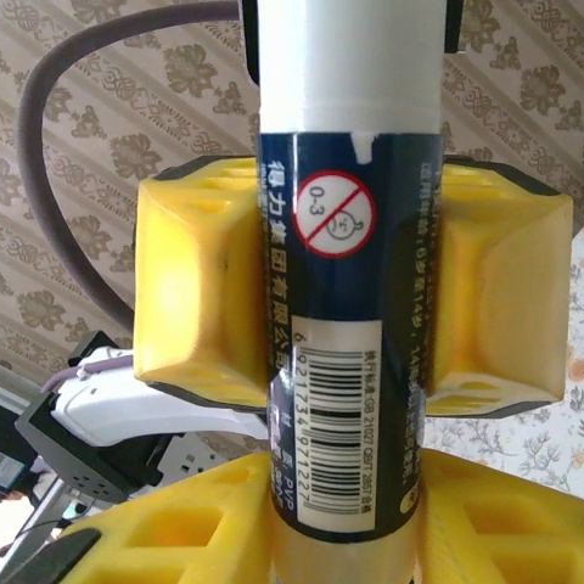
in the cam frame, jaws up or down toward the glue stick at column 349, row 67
up
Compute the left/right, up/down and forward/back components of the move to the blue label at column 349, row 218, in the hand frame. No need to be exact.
right 0 cm, up 6 cm, back 1 cm
